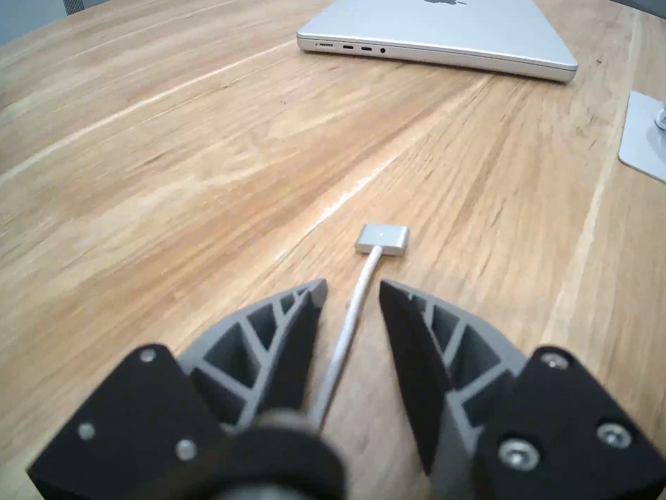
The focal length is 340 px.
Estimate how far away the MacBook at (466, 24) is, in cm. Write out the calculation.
Actual span ≈ 21.9 cm
Endpoints: (324, 8), (559, 36)
Apparent span = √((559 - 324)² + (36 - 8)²) = 237 px
Depth = focal length × actual span / apparent span = 340 × 21.9 / 237 = 31.4 cm
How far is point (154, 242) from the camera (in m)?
0.134
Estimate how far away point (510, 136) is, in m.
0.189
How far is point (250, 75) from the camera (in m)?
0.249
